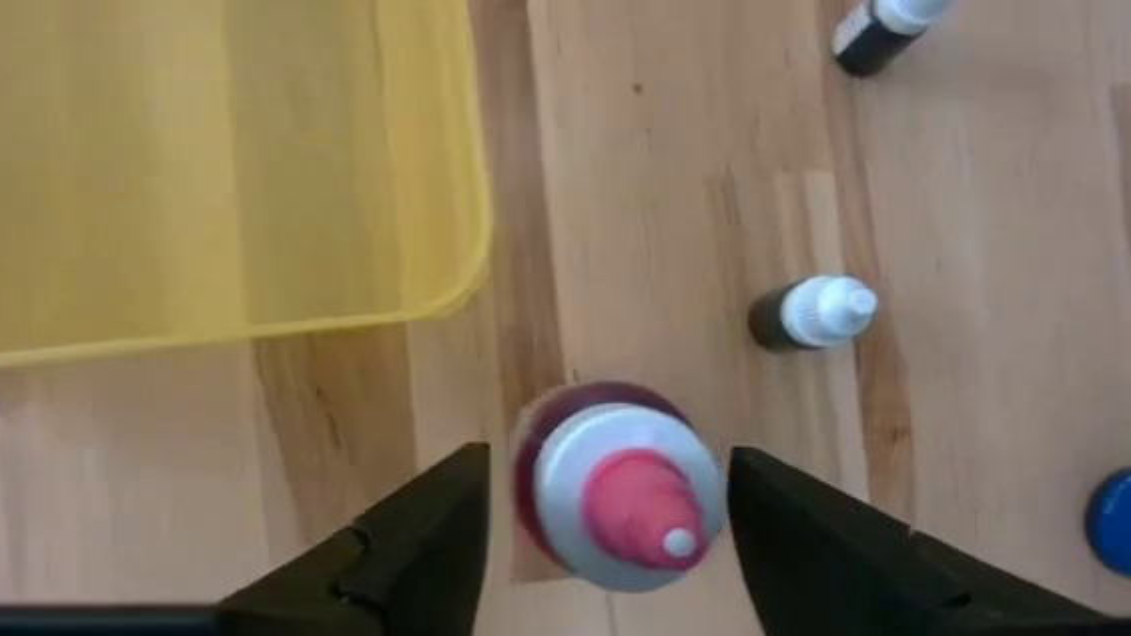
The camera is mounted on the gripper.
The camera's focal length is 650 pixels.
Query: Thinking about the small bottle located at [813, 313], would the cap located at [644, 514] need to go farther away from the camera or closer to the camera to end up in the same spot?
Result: Farther.
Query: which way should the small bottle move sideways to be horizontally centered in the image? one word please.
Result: Left.
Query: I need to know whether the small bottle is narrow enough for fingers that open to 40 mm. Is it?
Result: Yep.
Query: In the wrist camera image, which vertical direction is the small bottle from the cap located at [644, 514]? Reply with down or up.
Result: Up.
